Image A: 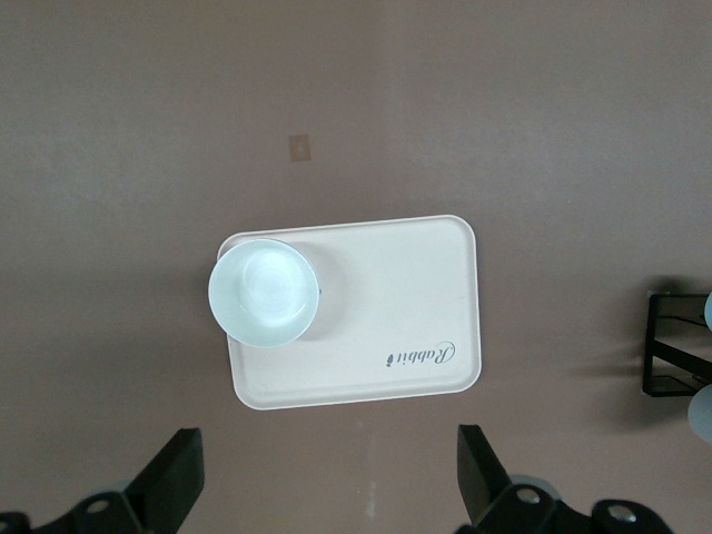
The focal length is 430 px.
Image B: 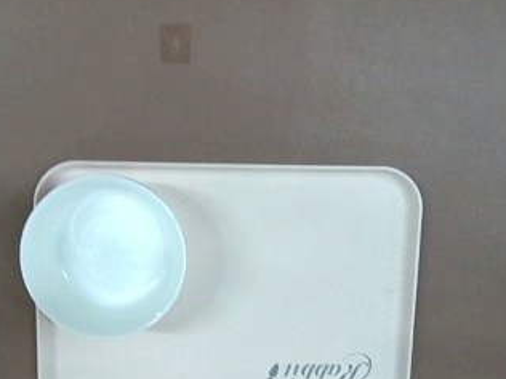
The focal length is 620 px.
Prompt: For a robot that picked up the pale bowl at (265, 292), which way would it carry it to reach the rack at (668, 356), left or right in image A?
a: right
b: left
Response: a

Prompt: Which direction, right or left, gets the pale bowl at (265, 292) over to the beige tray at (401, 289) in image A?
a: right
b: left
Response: a

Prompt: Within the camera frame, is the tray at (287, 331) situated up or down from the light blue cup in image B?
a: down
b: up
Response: a

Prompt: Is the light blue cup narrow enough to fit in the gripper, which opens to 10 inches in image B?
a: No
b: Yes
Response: b

